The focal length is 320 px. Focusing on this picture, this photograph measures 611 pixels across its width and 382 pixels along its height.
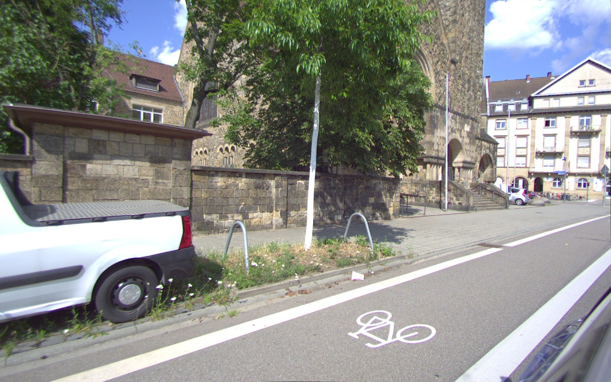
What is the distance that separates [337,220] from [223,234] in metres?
4.46

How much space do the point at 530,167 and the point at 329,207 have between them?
210ft

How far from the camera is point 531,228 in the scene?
12.0 metres

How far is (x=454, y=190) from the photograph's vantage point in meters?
20.0

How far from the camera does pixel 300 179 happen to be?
10.2m

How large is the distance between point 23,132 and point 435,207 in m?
20.2

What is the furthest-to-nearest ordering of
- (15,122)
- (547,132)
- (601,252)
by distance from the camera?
(547,132) → (601,252) → (15,122)

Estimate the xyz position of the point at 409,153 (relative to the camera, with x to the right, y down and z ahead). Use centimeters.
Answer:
(449, -134, 1317)

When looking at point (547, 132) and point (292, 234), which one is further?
point (547, 132)

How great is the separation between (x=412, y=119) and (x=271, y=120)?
557cm

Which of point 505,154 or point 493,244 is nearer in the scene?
point 493,244

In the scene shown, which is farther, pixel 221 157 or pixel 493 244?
pixel 221 157

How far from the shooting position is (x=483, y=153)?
3556 centimetres

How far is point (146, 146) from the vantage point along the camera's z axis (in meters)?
7.21

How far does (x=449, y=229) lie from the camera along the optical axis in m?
10.8

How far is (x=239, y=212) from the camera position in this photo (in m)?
8.80

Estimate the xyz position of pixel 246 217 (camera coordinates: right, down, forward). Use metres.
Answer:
(-1.55, 0.82, 8.95)

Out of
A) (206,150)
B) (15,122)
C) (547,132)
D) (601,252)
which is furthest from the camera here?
(547,132)

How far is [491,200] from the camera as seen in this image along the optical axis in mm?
23185

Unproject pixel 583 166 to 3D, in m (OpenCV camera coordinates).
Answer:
(49.75, -3.55, 55.78)

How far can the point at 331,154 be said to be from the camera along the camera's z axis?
1024 centimetres

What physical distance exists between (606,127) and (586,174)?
8.04 meters

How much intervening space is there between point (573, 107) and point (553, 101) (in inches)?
127
